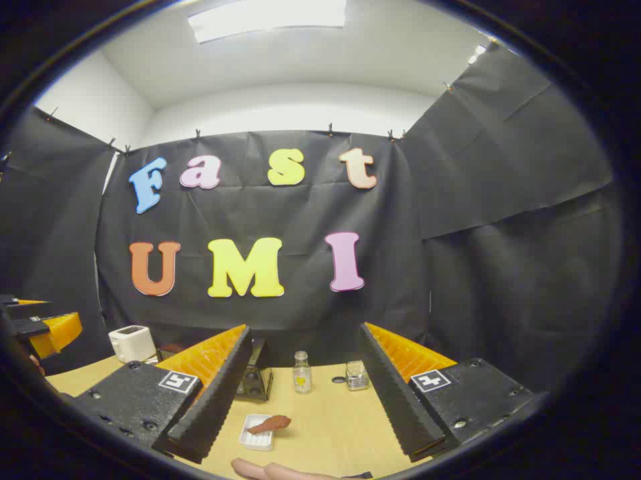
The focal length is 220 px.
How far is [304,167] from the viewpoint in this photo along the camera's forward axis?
3.562 feet

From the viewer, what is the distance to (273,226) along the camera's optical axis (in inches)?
38.92

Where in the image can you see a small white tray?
(254, 437)

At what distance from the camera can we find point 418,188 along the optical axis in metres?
1.021

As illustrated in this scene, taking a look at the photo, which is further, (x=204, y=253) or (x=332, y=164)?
(x=332, y=164)

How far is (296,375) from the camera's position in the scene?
21.37 inches

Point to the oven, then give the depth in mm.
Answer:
[254, 380], 456 mm

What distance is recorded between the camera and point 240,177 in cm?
102.3

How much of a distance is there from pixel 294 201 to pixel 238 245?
1.192ft

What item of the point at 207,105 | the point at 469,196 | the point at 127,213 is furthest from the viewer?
the point at 207,105

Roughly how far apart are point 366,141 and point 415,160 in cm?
34.1

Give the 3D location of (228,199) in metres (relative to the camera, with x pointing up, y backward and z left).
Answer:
(0.231, -0.976, 0.455)

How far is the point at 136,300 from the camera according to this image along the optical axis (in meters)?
0.743

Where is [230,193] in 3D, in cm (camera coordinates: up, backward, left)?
(27.3, -98.7, 45.1)

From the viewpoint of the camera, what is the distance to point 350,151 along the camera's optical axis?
1.139 meters

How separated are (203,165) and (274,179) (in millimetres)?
429

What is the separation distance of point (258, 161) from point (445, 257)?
107.6 cm

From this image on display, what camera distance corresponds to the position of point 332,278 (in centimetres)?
94.7

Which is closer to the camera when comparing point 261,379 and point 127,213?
point 261,379
